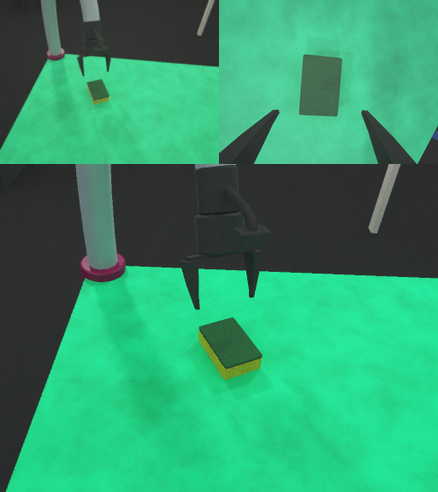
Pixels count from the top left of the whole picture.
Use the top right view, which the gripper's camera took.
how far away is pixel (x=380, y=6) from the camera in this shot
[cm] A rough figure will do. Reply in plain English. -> From where the picture was taken, pixel (x=380, y=6) is about 22cm away.
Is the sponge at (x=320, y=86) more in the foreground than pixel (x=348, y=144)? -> yes
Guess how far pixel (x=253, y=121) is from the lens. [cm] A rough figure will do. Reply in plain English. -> Pixel (x=253, y=121) sits 20cm from the camera.
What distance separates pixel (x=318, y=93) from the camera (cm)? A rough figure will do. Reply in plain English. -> Seen from the camera, pixel (x=318, y=93) lies at a depth of 18cm.
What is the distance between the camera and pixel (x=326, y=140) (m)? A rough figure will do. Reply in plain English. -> The distance between the lens and pixel (x=326, y=140) is 0.22m.
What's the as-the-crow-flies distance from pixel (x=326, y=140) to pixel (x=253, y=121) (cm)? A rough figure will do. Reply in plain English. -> The distance of pixel (x=326, y=140) from pixel (x=253, y=121) is about 15cm.
